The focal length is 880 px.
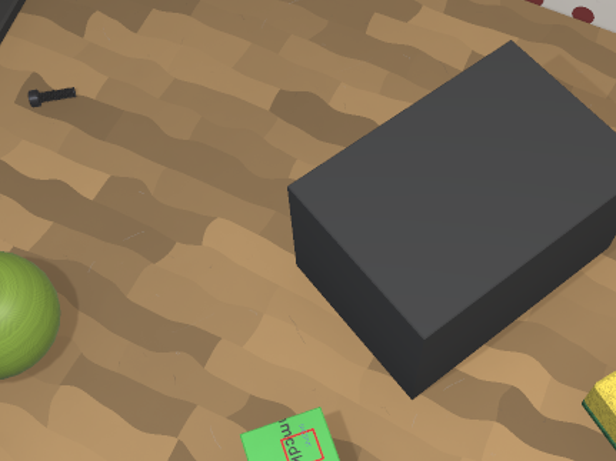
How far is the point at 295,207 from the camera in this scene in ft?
1.679

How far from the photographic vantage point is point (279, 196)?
61.4cm

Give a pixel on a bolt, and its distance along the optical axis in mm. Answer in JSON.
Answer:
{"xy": [49, 96], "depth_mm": 654}

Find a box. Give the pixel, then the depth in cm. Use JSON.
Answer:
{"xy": [462, 213], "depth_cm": 48.7}

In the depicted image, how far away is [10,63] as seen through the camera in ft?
2.235

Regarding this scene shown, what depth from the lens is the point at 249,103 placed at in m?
0.654

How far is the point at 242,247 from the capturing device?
0.596 metres

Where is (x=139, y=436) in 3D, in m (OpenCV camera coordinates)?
(-0.102, 0.125, 0.535)

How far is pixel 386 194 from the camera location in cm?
49.5

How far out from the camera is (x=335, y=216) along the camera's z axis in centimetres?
48.9

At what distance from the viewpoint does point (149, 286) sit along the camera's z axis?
0.585m

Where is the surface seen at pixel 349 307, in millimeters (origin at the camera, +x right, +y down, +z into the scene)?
(25, 47, 536)
